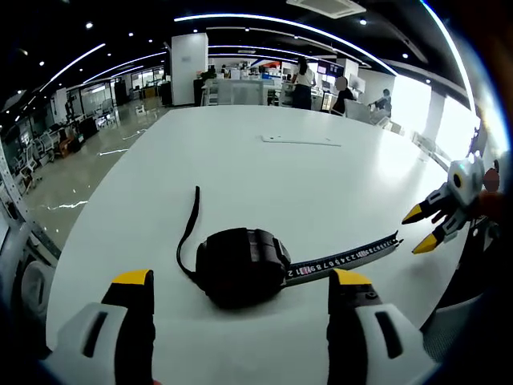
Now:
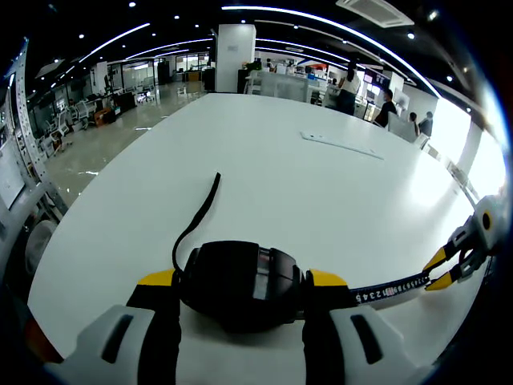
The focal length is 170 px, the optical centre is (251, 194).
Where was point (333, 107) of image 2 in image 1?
[289, 103]
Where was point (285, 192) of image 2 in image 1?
[257, 191]
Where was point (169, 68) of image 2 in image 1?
[126, 87]
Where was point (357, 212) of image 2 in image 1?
[322, 196]
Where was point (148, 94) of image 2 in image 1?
[108, 116]
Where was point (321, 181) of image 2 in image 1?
[286, 177]
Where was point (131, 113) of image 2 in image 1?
[94, 139]
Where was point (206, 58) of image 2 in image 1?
[161, 72]
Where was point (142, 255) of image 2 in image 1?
[149, 268]
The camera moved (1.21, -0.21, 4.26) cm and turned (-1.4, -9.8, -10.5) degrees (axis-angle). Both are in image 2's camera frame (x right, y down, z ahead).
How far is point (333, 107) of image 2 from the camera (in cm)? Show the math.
Same point in image 1: (289, 103)
Lens distortion: too large to triangulate
Estimated depth ≈ 263.6 cm
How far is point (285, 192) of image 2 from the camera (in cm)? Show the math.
Same point in image 1: (257, 191)
Lens distortion: small
With the camera's turn undone = (257, 191) rotated by (1.4, 9.8, 10.5) degrees = (287, 191)
Parallax in x = 287 - 285 = 2 px, too small to triangulate
Estimated depth ≈ 26.1 cm
